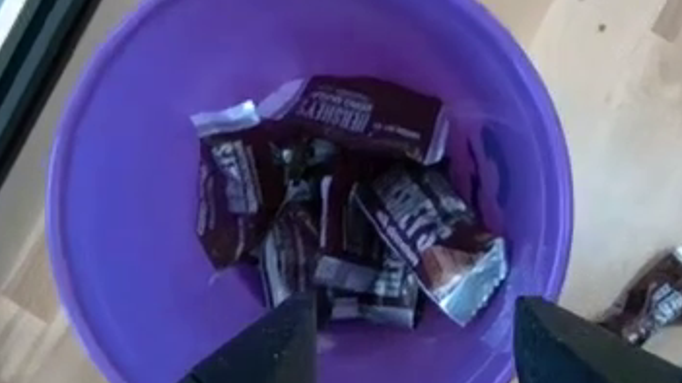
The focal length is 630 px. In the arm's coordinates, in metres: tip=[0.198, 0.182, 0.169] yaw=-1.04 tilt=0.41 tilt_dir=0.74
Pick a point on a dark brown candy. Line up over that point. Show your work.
Dark brown candy: at (414, 207)
Spot straight below the gripper: (420, 284)
Gap right in the picture ≈ -0.002 m
Gap up in the picture ≈ 0.027 m
Picture right, in the arm's axes = (cos(yaw), sin(yaw)) = (cos(-1.04), sin(-1.04)) = (0.506, -0.862)
Picture up, in the arm's axes = (-sin(yaw), cos(yaw)) = (0.862, 0.506)
Move = gap right × picture right + gap up × picture up = -0.002 × (0.506, -0.862) + 0.027 × (0.862, 0.506) = (0.022, 0.015) m
New position = tip + move = (0.198, 0.182) + (0.022, 0.015) = (0.220, 0.197) m
Distance to move = √(0.022² + 0.015²) = 0.027 m
Already lined up (within 0.02 m)? 0.027 ≥ 0.02, so no
